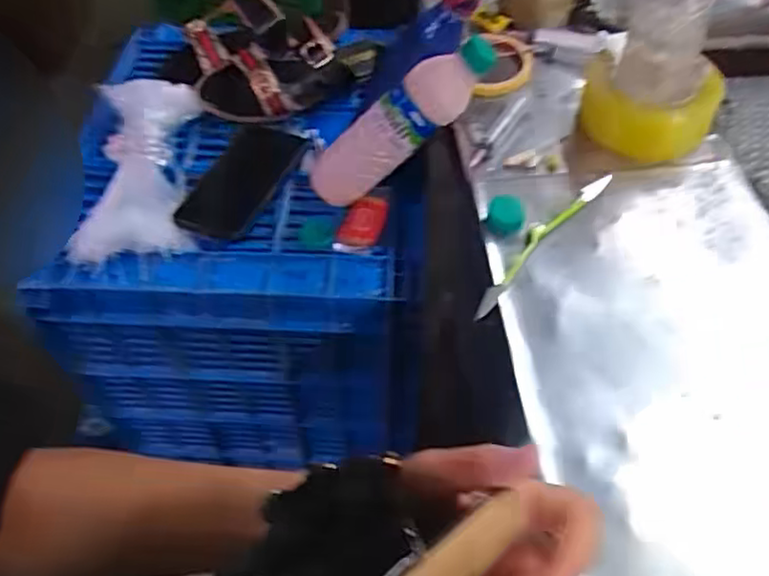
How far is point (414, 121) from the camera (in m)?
0.62
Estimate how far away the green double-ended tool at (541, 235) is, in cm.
54.9
